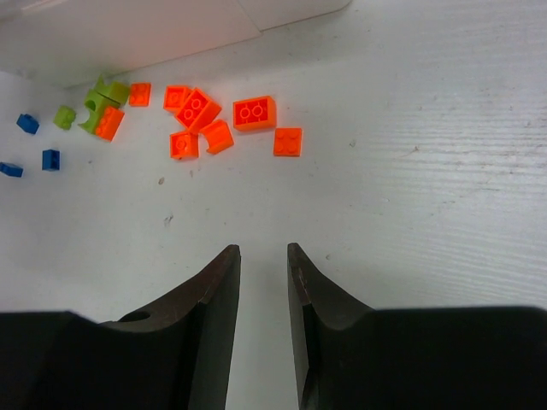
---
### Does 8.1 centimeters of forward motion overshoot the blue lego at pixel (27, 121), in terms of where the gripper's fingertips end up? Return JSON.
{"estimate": false}

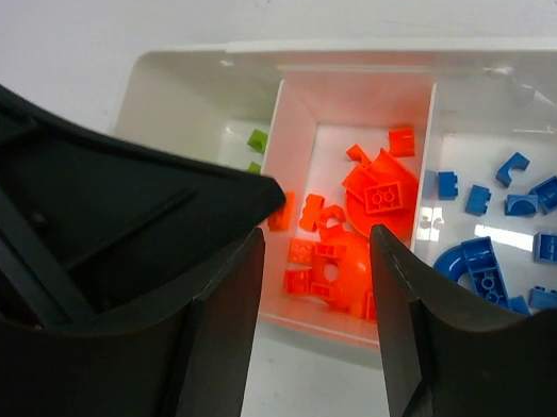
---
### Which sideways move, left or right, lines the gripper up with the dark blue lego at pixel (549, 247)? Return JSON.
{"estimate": "right"}

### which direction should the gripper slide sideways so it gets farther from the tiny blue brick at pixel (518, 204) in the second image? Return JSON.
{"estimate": "left"}

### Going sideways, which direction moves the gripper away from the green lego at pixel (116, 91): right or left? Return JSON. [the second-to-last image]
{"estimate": "right"}

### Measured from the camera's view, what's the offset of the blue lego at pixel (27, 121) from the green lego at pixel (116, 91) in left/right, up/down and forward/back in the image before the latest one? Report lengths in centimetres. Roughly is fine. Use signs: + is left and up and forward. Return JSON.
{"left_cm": 9, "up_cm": -1, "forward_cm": 4}

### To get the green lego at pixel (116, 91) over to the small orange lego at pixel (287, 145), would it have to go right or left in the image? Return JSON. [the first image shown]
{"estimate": "right"}

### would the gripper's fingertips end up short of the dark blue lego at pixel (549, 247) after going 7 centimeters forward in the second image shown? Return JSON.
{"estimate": false}

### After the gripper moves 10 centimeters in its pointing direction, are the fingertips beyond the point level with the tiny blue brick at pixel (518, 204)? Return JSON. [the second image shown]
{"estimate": true}

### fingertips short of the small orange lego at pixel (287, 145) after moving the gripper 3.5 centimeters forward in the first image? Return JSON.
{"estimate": true}

